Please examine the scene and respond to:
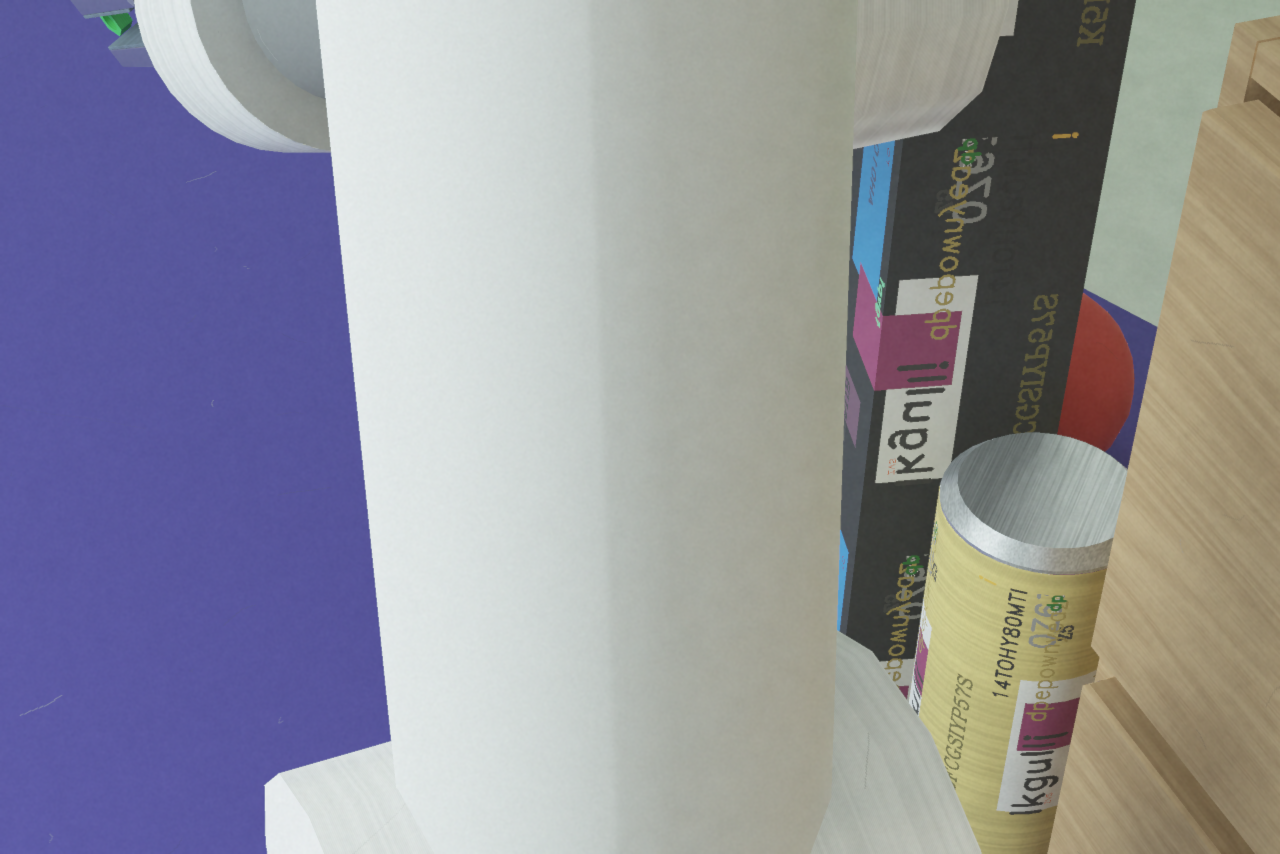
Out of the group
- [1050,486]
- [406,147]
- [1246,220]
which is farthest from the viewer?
[1050,486]

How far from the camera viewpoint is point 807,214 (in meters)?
0.303

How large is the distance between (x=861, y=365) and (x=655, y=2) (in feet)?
1.088

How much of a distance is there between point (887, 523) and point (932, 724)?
0.058 meters

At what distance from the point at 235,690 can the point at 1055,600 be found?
26.6cm

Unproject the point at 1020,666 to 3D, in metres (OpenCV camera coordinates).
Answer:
(0.095, 0.060, 0.563)

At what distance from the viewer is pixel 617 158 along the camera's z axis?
28.3cm

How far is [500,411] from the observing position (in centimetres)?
30.6

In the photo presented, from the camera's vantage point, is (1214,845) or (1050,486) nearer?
(1214,845)

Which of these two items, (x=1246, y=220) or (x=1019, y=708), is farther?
(x=1019, y=708)

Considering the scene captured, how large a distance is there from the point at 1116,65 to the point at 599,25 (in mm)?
290

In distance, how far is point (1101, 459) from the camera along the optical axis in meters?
0.570

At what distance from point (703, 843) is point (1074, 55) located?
0.256m

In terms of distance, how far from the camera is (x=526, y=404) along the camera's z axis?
30.4 centimetres

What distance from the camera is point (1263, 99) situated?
0.414m

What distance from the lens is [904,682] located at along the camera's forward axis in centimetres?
65.7

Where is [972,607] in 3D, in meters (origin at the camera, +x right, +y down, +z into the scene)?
(0.083, 0.045, 0.559)

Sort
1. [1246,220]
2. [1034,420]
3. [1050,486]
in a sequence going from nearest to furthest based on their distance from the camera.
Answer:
[1246,220] < [1050,486] < [1034,420]

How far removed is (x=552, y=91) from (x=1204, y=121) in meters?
0.170

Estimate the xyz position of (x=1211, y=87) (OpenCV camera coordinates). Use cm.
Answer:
(64.1, -38.1, 251.9)

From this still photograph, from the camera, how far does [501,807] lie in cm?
34.6

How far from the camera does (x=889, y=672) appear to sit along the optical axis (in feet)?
2.144

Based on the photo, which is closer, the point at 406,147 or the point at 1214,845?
the point at 406,147
